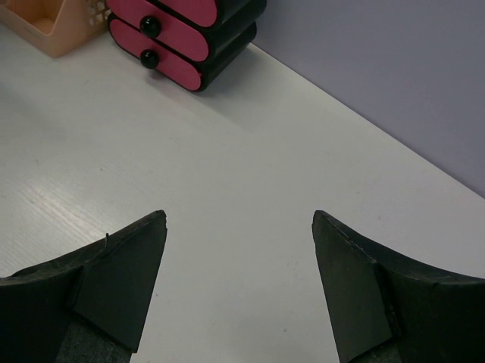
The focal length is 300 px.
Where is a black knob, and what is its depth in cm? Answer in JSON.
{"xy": [150, 26], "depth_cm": 42.0}
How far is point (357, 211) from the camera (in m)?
0.490
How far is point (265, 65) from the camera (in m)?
0.605
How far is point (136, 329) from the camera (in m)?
0.111
